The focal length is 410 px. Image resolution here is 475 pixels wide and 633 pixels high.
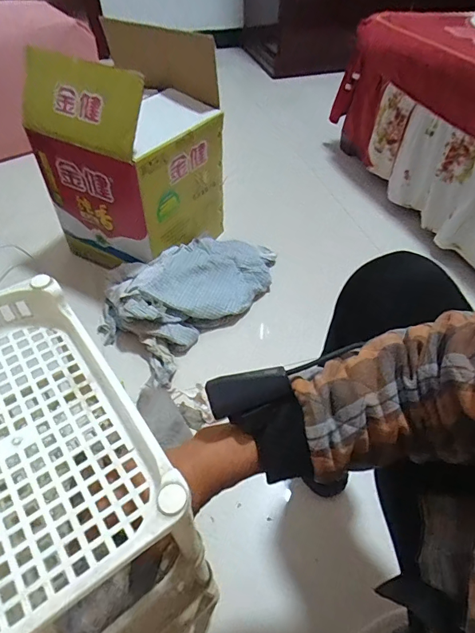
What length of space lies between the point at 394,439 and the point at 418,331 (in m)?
0.090

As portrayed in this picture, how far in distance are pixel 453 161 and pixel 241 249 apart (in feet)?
1.900

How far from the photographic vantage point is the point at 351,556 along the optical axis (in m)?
0.655

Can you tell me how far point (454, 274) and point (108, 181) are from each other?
86.6cm

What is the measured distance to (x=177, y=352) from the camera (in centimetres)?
90.7

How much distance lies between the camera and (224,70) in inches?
79.63

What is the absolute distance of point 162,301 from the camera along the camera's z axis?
2.964 feet

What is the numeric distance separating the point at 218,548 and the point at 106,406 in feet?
1.329

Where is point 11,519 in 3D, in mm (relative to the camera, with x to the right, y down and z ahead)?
(-157, 141, 284)

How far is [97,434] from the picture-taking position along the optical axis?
0.326 meters

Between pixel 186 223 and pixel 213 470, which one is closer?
pixel 213 470

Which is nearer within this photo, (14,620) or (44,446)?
(14,620)

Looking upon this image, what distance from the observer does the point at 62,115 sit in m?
0.824

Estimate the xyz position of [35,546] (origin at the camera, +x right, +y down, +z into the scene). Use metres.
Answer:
(-0.135, 0.154, 0.273)

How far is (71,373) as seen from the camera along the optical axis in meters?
0.364

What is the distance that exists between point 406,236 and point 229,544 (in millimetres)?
933

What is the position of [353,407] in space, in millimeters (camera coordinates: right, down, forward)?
(92, 72, 324)

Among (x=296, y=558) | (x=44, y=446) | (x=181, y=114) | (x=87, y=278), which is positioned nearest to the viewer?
(x=44, y=446)

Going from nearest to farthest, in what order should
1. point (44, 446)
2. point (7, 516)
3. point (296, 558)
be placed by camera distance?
point (7, 516) → point (44, 446) → point (296, 558)

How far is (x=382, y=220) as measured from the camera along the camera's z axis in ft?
4.052

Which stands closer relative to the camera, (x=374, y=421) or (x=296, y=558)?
(x=374, y=421)

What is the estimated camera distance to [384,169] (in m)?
1.298

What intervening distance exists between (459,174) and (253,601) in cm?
100.8
